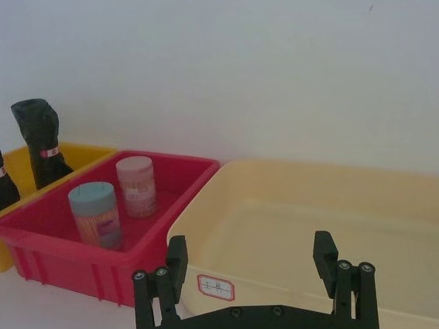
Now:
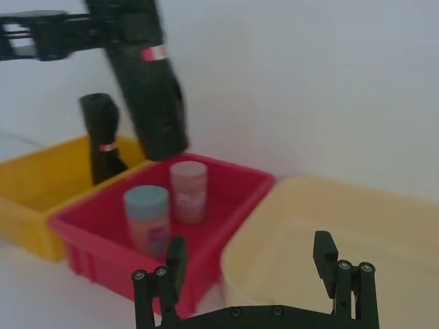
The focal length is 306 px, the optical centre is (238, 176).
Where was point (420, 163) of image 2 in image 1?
[344, 134]
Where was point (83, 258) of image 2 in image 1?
[32, 261]
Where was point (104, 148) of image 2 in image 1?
[45, 154]
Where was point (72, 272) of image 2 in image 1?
[21, 278]
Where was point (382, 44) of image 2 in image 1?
[297, 28]
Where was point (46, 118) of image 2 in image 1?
out of view
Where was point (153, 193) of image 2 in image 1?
[99, 188]
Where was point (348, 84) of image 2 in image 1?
[273, 68]
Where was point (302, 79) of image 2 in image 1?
[231, 67]
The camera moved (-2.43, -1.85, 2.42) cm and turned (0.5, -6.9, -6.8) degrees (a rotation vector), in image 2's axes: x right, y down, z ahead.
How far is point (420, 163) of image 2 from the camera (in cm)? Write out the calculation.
Same point in image 1: (344, 134)
Lens distortion: small
Corrected for the turn = (344, 134) rotated by (-0.5, 6.9, 6.8) degrees = (391, 150)
Disparity in x = 391 - 420 = -29 px
Pixels from centre = 391 - 238 = 153 px
Depth = (focal length · move right - pixels from centre · move ahead) / disparity = (306 · (-2.43) - 153 · 2.42) / (-29) = (-743.58 - 370.26) / (-29) = -1113.84 / (-29) = 38.4 cm
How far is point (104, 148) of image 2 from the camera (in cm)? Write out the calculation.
Same point in image 1: (45, 154)
Lens distortion: small
Corrected for the turn = (45, 154) rotated by (-0.5, 6.9, 6.8) degrees = (97, 139)
Disparity in y = 139 - 148 = -9 px, too small to triangulate
Depth by eye ≈ 44.6 cm
